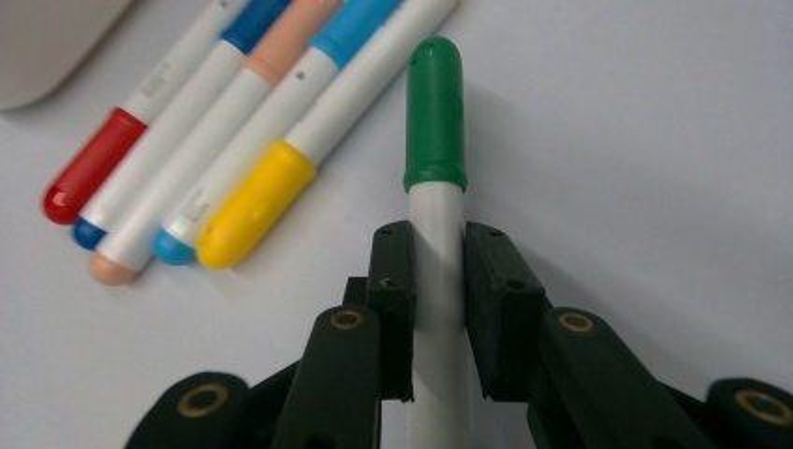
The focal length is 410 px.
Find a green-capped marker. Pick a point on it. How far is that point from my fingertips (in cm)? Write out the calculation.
Where the fingertips would meet: pixel (428, 256), depth ≈ 11.2 cm
Green-capped marker: pixel (436, 141), depth ≈ 10.0 cm
Ahead = object depth - fingertip depth = 10.0 - 11.2 = -1.2 cm
Right of the fingertips ≈ 0.1 cm
Down from the fingertips ≈ -2.9 cm
Straight-line distance = sqrt(ahead^2 + right^2 + down^2) = sqrt((-1.2)^2 + 0.1^2 + (-2.9)^2) = 3.1 cm
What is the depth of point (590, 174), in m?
0.128
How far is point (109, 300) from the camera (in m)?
0.143
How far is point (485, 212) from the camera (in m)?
0.130
